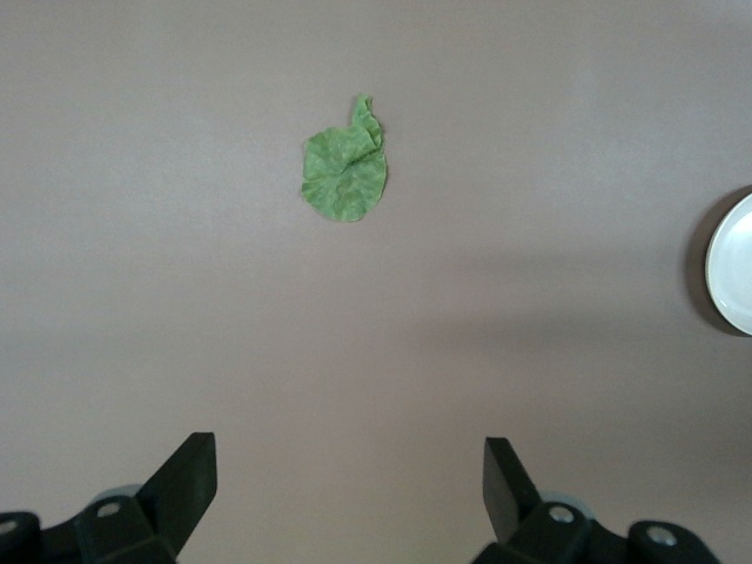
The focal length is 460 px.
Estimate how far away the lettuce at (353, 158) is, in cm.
56.8
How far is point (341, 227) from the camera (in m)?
0.575
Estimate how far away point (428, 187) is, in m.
0.568
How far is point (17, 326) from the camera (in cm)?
59.4
